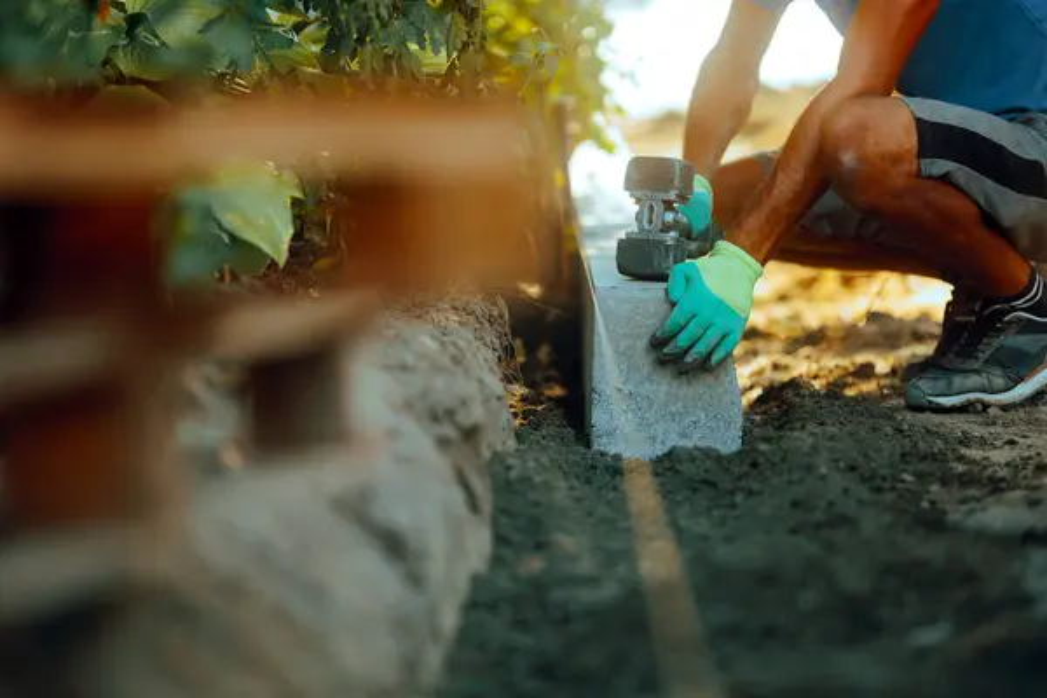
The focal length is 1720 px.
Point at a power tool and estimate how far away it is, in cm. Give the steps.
Pixel: (660, 220)
Edges: (658, 280), (665, 157)
Apparent size = sqrt((665 - 658)^2 + (280 - 157)^2) = 123 px
Real size: about 17.2 cm
Depth = focal length * real size / apparent size = 1720 * 17.2 / 123 = 240.5 cm
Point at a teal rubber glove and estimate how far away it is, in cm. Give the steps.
Pixel: (707, 307)
Edges: (679, 369), (737, 246)
Apparent size = sqrt((737 - 679)^2 + (369 - 246)^2) = 136 px
Real size: about 18.0 cm
Depth = focal length * real size / apparent size = 1720 * 18.0 / 136 = 227.6 cm
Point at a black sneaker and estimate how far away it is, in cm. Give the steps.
Pixel: (950, 332)
Edges: (911, 379), (972, 294)
Apparent size = sqrt((972 - 911)^2 + (379 - 294)^2) = 105 px
Real size: about 17.2 cm
Depth = focal length * real size / apparent size = 1720 * 17.2 / 105 = 281.8 cm
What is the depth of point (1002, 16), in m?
2.70
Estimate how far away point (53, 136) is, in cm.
151.0
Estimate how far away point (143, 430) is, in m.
1.53
